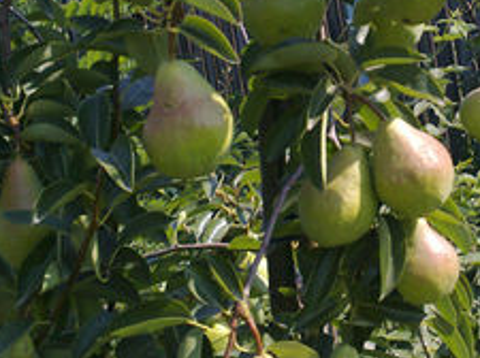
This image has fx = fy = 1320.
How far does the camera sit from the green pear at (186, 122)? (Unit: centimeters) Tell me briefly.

The green pear at (186, 122) has a depth from the camera of 99.3 cm.

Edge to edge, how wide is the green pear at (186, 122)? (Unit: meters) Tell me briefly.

The green pear at (186, 122) has a width of 0.067 m.

